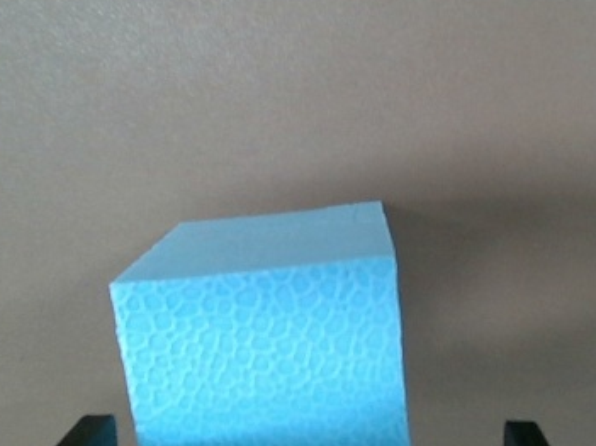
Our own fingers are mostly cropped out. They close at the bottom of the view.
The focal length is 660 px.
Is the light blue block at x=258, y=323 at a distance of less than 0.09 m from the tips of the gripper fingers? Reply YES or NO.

YES

